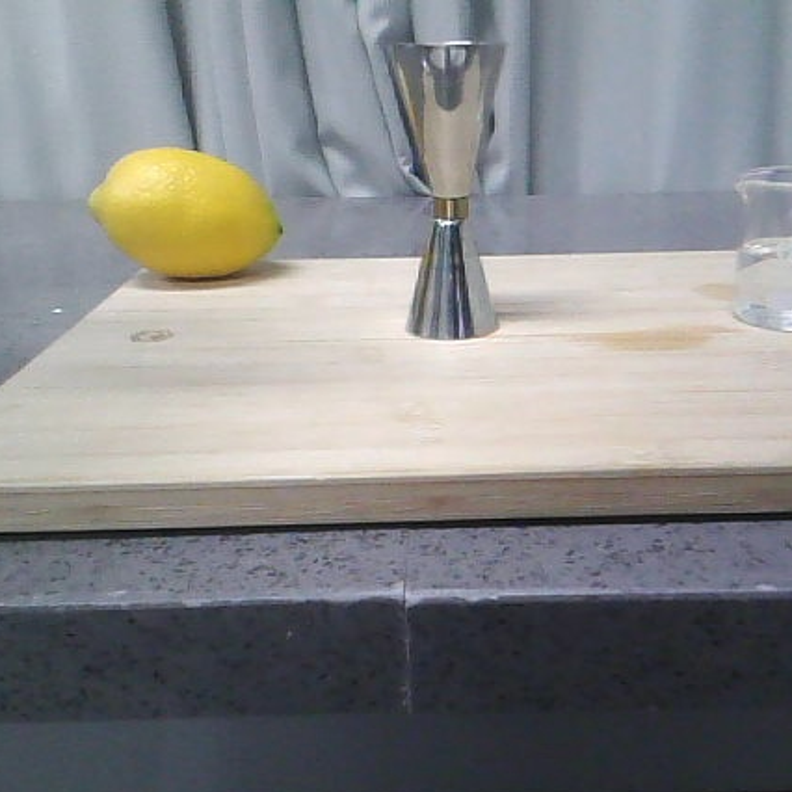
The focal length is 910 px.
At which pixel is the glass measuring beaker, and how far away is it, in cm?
(789, 279), 37.3 cm
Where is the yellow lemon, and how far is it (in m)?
(183, 212), 0.437 m
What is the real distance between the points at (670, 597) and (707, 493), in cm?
4.0
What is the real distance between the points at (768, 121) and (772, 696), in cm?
69.4
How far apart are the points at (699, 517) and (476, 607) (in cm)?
7.6
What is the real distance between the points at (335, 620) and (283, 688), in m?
0.027
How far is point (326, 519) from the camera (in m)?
0.270
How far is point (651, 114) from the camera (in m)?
0.825
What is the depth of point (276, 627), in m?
0.246
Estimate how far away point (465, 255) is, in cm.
38.2
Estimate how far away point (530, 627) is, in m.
0.245
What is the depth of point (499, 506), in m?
0.270
